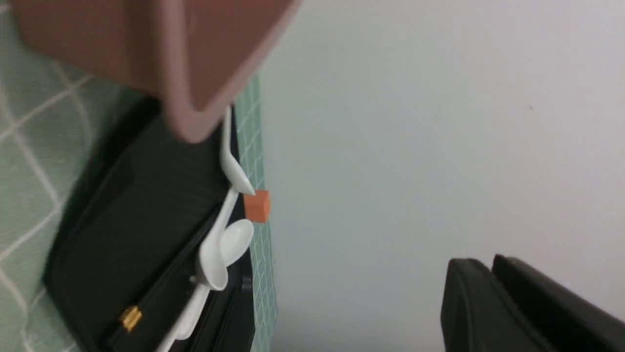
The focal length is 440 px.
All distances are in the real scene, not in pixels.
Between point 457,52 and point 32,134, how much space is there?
1.625 ft

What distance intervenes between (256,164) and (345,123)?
0.491ft

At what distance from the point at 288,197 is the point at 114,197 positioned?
47.3 cm

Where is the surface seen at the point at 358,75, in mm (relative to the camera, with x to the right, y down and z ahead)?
(60, -146, 606)

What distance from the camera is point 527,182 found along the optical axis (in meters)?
0.65

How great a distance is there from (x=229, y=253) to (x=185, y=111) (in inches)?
13.16

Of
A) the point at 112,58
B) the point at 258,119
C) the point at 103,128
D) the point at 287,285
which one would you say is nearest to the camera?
the point at 112,58

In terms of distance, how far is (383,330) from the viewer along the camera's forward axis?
2.893 feet

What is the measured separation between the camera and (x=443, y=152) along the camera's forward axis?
0.65m

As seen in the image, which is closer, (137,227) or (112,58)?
(112,58)

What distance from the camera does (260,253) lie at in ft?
2.48

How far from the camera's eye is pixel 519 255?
0.72 meters

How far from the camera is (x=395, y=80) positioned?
60.0 centimetres

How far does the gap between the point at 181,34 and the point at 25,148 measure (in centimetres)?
10.6

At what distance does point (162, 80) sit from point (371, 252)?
646 millimetres

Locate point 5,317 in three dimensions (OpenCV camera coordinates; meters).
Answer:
(-0.147, 0.065, 0.210)

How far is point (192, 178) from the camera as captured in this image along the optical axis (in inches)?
16.66

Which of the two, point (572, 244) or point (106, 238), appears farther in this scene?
point (572, 244)

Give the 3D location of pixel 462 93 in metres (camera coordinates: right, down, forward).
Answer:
(0.197, -0.118, 0.592)

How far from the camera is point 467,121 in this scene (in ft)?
2.01

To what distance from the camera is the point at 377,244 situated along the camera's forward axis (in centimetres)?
76.3

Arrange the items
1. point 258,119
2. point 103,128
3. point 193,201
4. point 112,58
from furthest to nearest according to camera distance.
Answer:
point 258,119 → point 193,201 → point 103,128 → point 112,58
